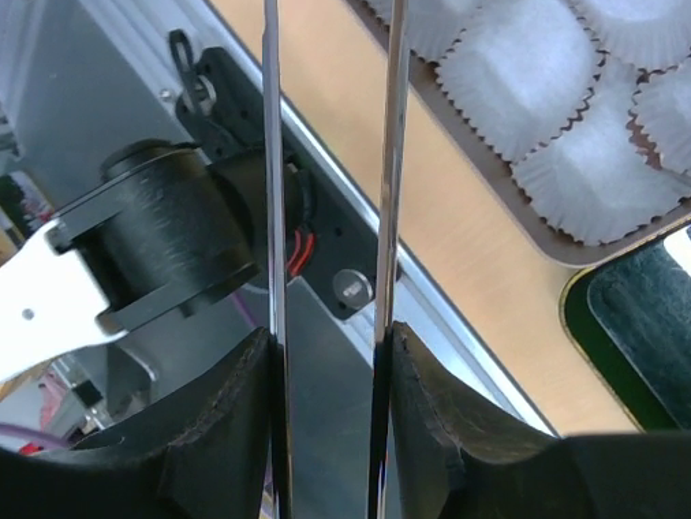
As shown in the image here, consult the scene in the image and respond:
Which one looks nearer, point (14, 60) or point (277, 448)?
point (277, 448)

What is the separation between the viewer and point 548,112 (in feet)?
0.792

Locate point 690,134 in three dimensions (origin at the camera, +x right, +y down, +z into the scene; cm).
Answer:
(13.6, -4.9, 20.9)

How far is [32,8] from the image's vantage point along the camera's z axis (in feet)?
1.467

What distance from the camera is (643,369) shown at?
0.919 feet

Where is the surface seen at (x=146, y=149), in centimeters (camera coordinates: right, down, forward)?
(-9.6, -5.3, 26.1)

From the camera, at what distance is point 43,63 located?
469 millimetres

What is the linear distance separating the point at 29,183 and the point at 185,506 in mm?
594

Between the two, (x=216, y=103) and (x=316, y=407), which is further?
(x=316, y=407)

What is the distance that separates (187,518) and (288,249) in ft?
1.023

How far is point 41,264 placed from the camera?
25.5 centimetres

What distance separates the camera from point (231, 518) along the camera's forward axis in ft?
0.301

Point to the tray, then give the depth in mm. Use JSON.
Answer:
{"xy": [678, 302], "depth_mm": 256}

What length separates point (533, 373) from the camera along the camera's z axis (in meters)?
0.324

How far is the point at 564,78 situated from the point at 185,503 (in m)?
0.229

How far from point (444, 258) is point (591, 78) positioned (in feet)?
0.439

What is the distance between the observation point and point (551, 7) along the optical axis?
0.741 feet

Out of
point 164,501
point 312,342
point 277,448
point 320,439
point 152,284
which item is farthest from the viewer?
point 320,439
